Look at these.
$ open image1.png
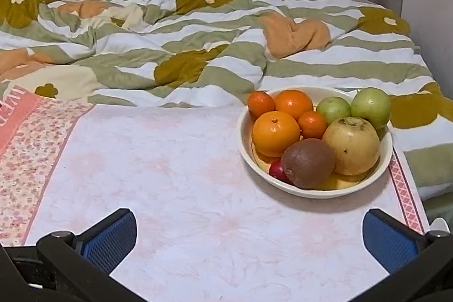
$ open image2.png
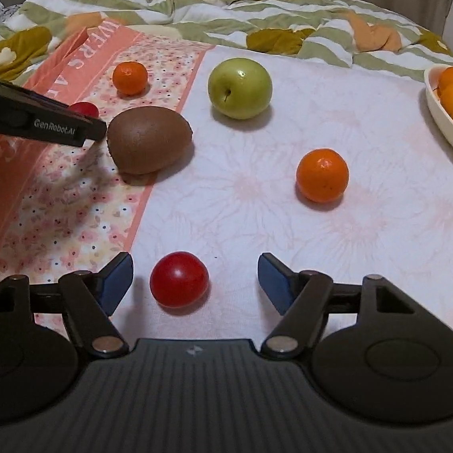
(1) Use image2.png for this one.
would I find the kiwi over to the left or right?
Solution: Left.
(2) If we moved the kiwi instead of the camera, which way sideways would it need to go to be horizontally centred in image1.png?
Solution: Left.
